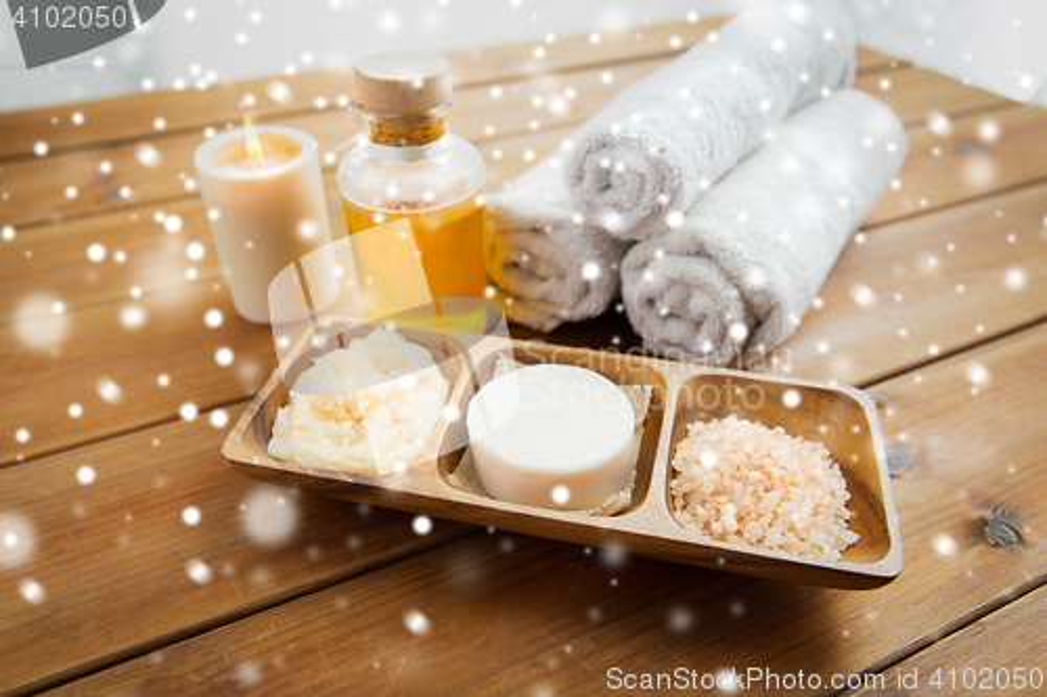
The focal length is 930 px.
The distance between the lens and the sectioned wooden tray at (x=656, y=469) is 40.6 cm.
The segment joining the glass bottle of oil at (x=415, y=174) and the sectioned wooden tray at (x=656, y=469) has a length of 19.3 cm.
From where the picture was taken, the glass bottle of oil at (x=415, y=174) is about 47.2 cm away.
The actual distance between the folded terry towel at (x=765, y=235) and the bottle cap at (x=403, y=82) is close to 19.8 cm.
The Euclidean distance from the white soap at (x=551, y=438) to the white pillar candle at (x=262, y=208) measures 20.3 cm.
